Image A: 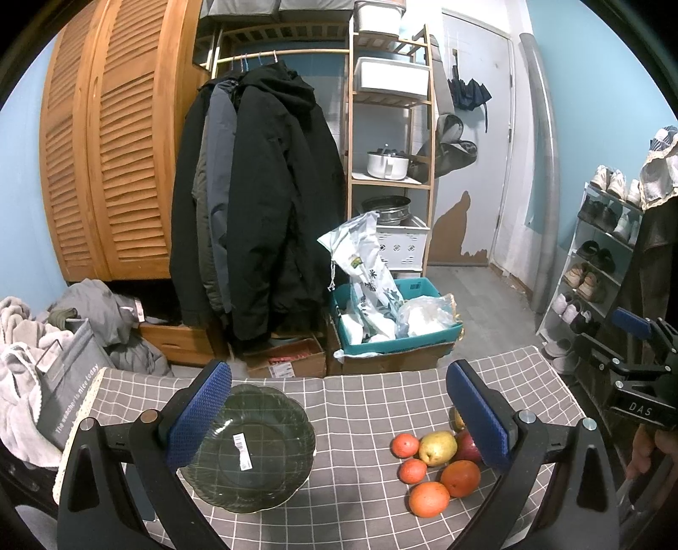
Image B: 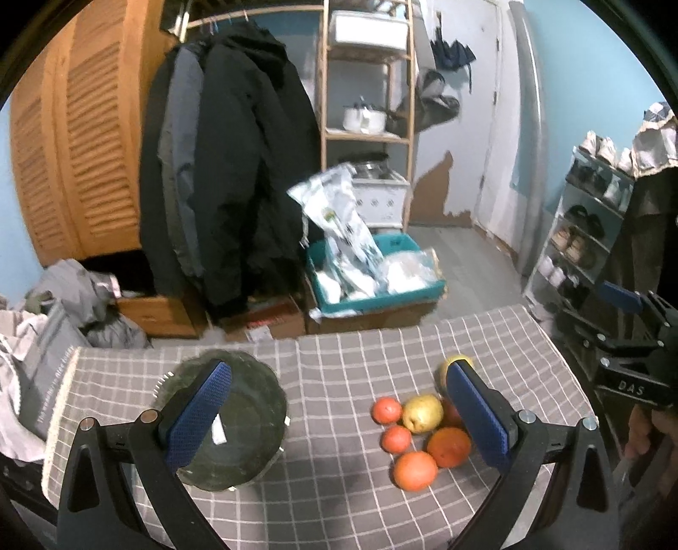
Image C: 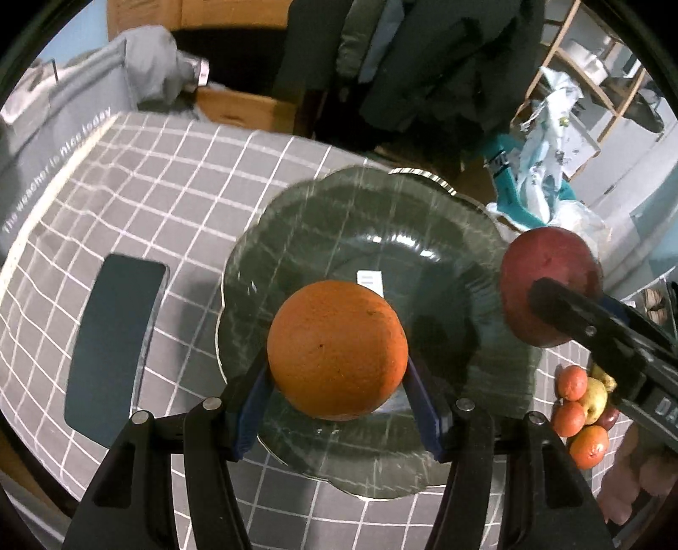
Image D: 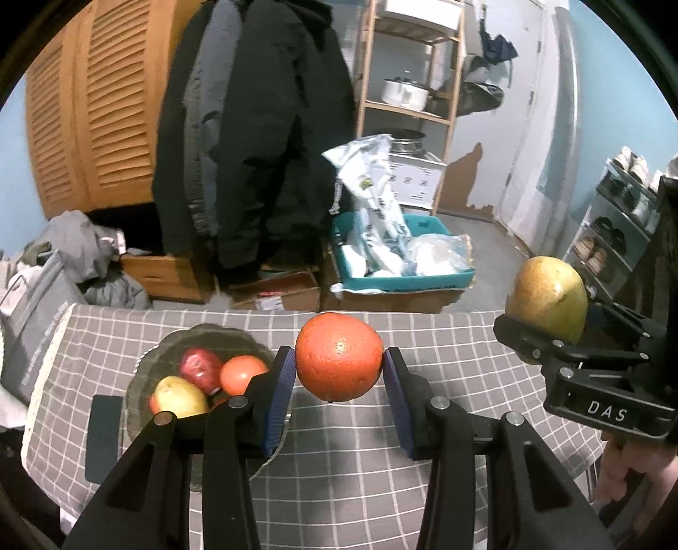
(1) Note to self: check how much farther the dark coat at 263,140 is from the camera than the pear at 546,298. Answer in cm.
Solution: 33.3cm more distance.
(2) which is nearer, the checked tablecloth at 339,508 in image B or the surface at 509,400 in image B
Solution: The checked tablecloth at 339,508 in image B is the nearer one.
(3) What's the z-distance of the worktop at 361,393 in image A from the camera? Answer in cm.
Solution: Close to 48.0cm.
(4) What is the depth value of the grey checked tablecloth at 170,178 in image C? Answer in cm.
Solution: Roughly 20.9cm.
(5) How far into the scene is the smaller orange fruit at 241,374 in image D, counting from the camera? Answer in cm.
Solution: It's about 29.4cm away.
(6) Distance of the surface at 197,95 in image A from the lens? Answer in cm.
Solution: It's 50.3cm away.
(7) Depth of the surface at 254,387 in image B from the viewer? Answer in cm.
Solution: 39.5cm or so.
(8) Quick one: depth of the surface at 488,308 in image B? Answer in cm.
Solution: 114.5cm, roughly.
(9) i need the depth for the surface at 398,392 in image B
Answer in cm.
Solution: 42.2cm.
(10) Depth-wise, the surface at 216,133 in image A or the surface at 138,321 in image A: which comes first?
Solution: The nearer one is the surface at 216,133 in image A.
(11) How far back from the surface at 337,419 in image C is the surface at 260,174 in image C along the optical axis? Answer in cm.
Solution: Estimated 13.4cm.
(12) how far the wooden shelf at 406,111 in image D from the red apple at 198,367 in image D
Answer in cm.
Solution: 81.0cm or so.
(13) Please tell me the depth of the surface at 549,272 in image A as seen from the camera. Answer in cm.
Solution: Estimated at 122.1cm.
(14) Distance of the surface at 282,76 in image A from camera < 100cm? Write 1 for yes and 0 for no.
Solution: 1
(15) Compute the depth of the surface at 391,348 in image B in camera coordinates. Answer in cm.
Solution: 48.4cm or so.
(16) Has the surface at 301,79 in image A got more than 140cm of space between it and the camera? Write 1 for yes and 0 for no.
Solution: 0
